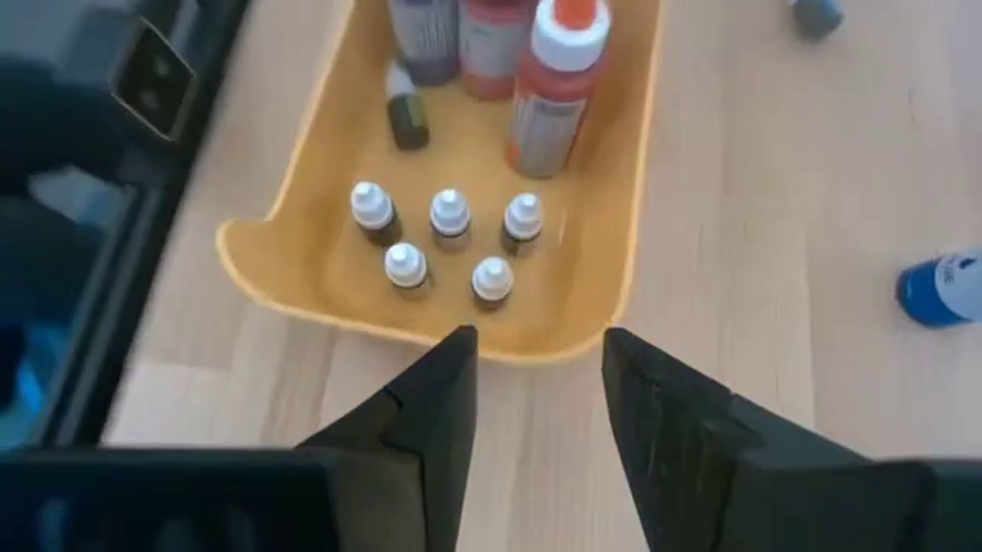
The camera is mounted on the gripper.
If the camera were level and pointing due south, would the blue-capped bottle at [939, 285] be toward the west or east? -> west
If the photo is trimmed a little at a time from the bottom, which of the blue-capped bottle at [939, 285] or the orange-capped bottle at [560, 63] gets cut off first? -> the blue-capped bottle
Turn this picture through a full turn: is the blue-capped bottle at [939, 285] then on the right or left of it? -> right
